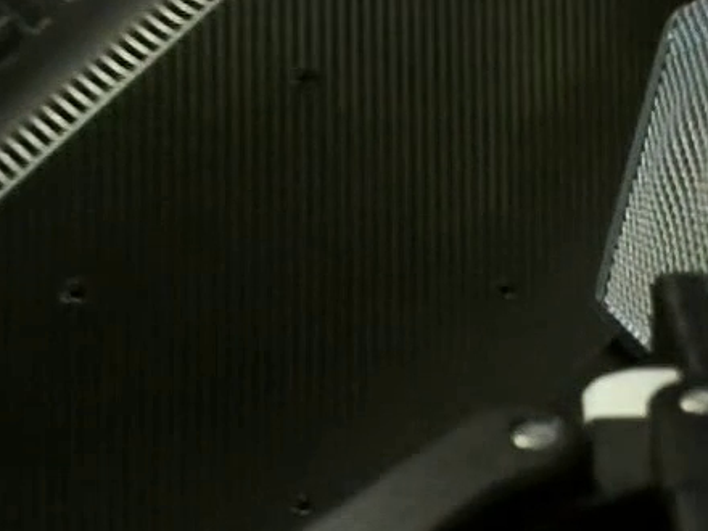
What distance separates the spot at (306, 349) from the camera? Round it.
0.40 m
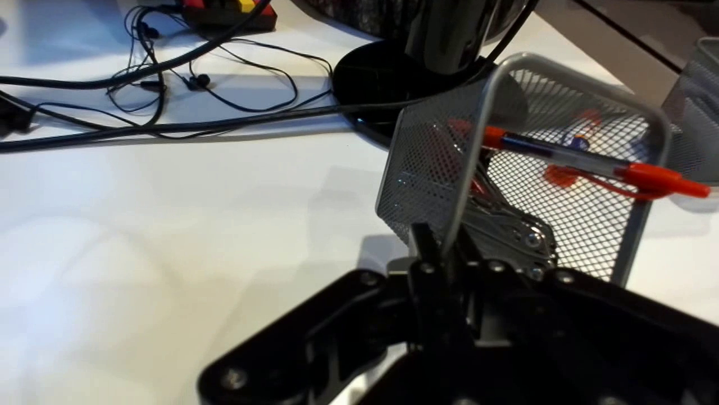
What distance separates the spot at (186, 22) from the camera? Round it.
0.43 m
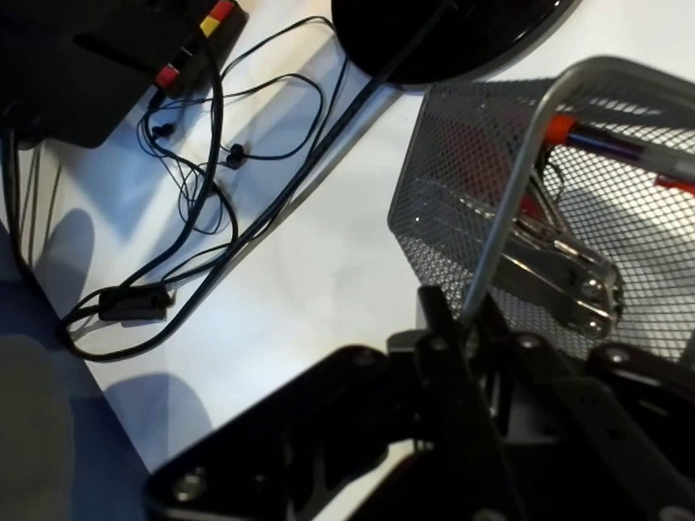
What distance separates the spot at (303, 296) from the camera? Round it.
0.41 m
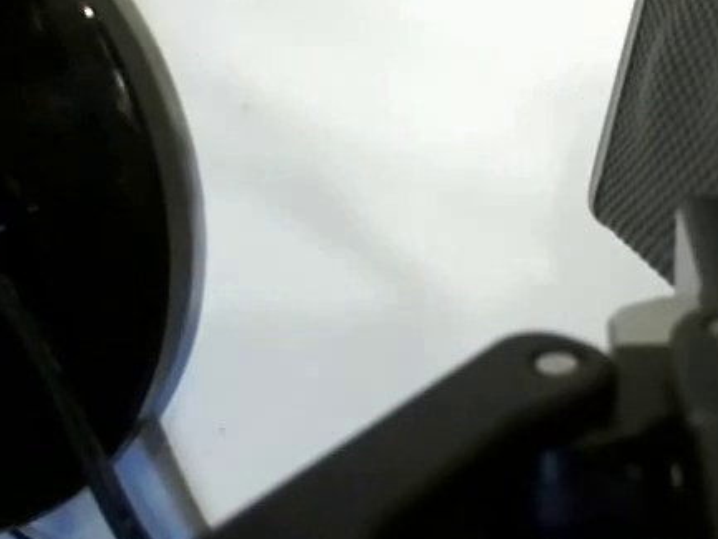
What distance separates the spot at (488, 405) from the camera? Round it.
0.12 m
